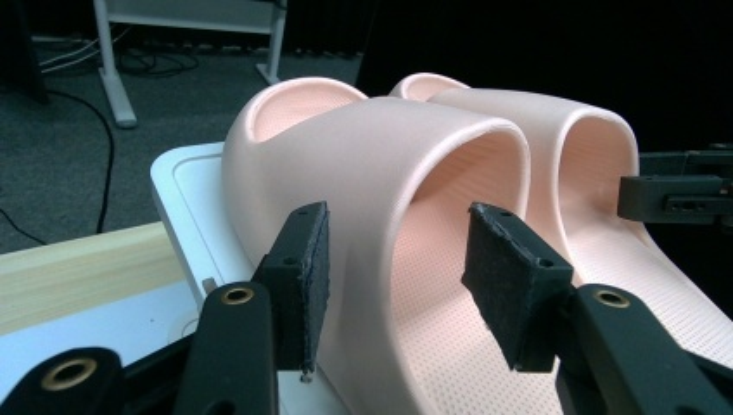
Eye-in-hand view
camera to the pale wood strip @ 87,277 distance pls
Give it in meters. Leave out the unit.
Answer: 0.325
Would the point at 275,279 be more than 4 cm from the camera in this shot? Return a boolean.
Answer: True
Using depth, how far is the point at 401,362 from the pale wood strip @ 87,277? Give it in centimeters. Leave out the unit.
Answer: 33.5
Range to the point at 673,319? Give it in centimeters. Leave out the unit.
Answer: 16.3
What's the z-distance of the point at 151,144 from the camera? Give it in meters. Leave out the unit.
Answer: 1.413
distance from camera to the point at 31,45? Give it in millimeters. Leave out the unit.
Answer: 1108
